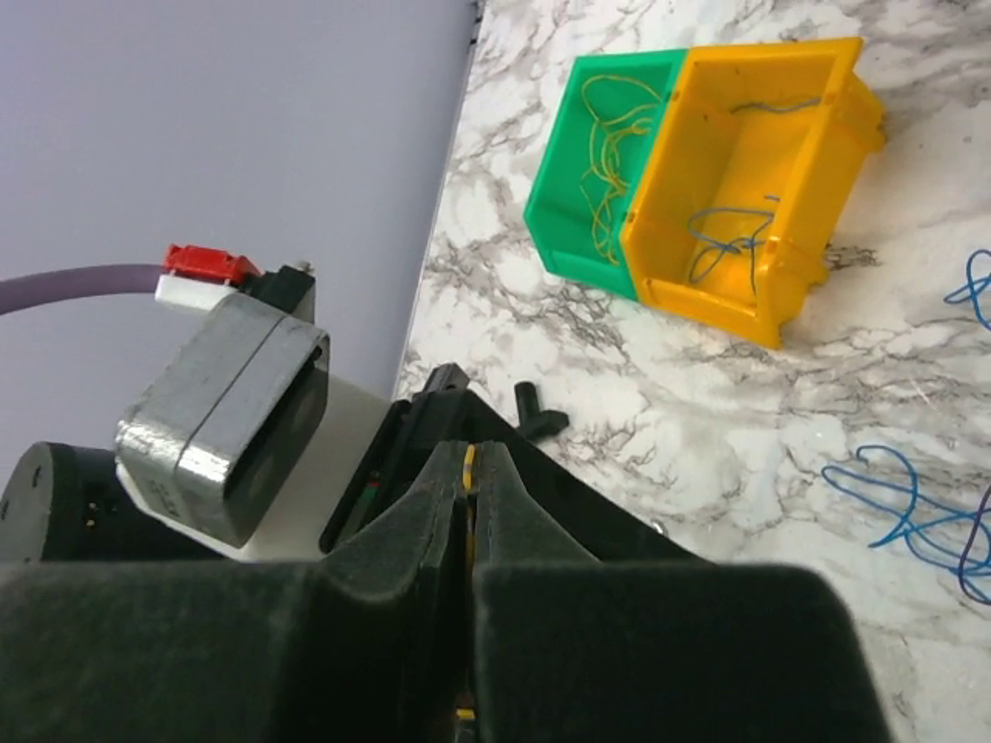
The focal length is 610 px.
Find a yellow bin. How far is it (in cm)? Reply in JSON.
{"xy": [768, 132], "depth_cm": 45.0}
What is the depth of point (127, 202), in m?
0.649
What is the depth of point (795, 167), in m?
0.355
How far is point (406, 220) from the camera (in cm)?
84.7
